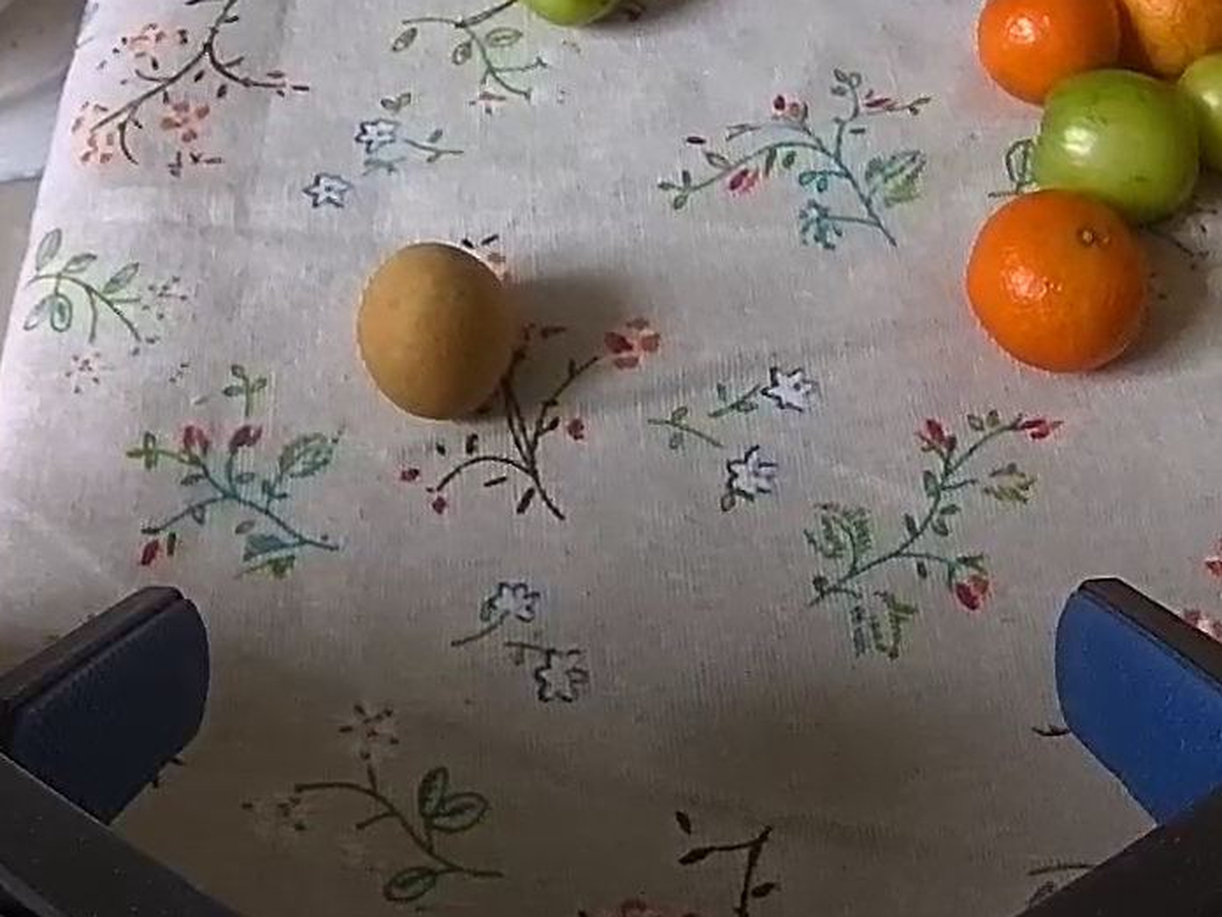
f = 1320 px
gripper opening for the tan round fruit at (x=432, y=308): 2.8 centimetres
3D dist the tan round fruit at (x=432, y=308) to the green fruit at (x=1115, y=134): 12.7 centimetres
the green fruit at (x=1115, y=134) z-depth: 23.0 centimetres
